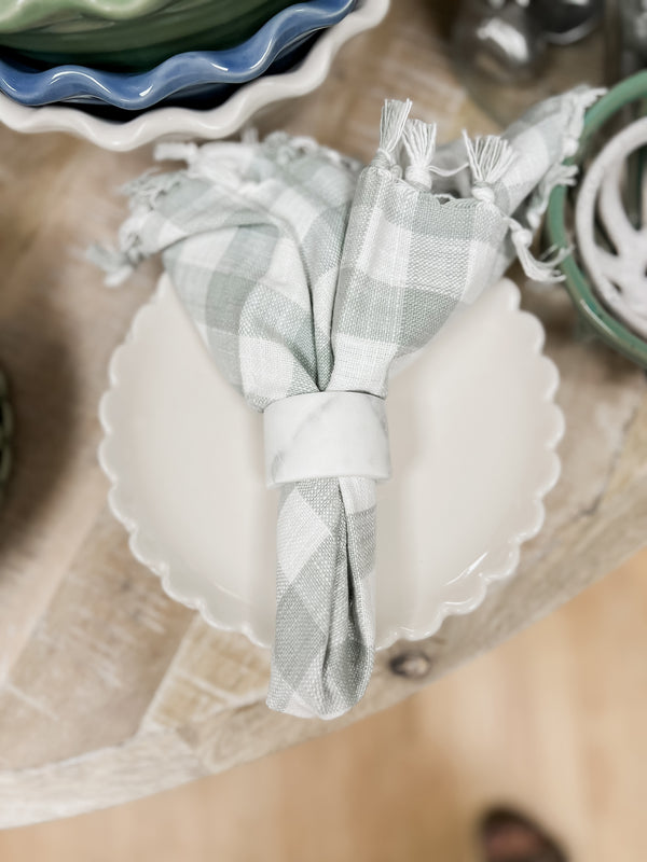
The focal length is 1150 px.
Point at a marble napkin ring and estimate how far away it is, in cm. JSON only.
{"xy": [326, 438], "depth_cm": 49.9}
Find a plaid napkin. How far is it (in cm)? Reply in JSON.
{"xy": [341, 317], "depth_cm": 51.2}
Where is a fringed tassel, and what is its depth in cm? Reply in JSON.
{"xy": [420, 152], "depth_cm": 52.3}
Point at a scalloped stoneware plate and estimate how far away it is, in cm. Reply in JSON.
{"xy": [423, 506], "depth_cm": 55.4}
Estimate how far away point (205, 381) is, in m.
0.576
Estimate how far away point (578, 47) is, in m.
0.685
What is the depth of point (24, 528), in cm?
62.5
